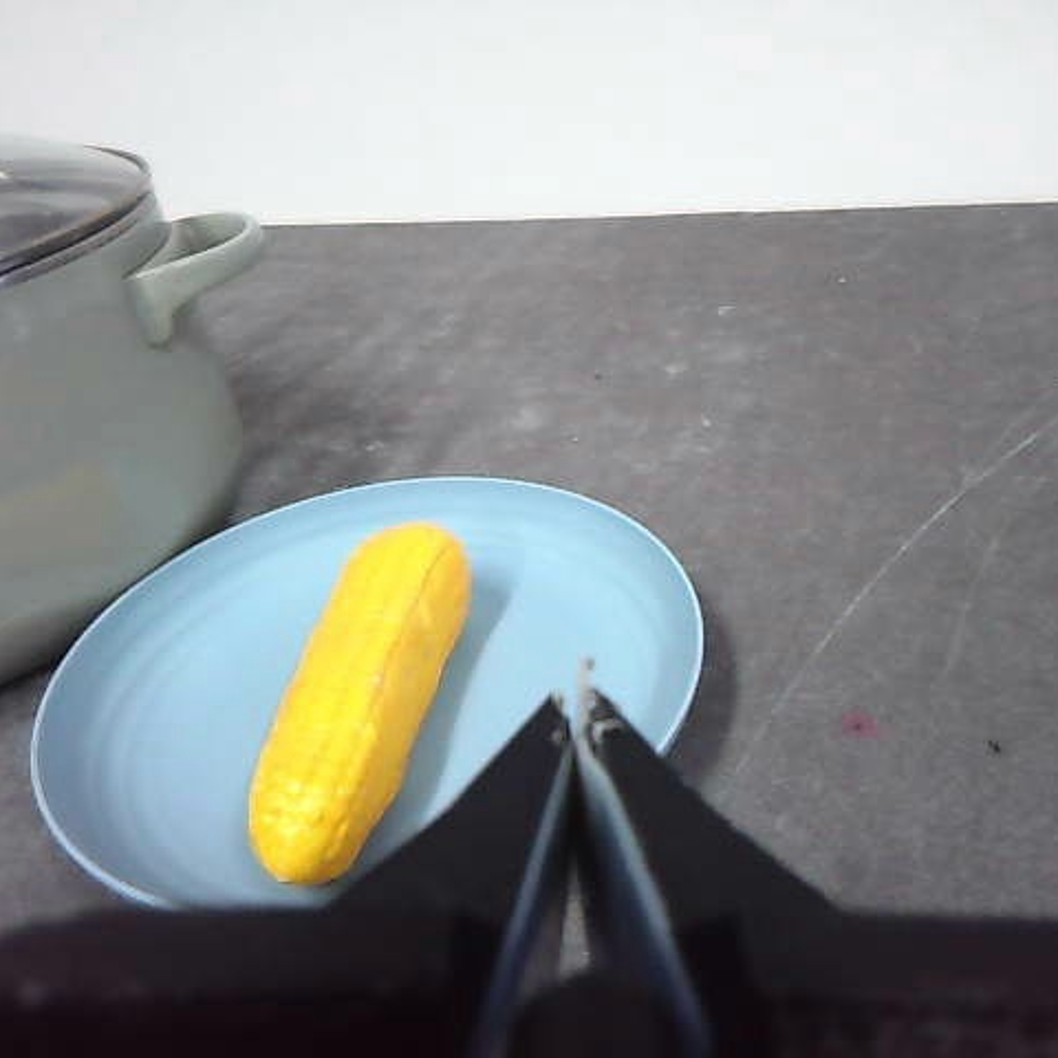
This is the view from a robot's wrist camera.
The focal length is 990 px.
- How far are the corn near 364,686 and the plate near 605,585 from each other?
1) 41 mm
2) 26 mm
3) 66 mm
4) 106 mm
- 4
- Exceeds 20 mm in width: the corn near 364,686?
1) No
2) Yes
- 2
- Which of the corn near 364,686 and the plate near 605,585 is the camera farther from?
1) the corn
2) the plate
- 2
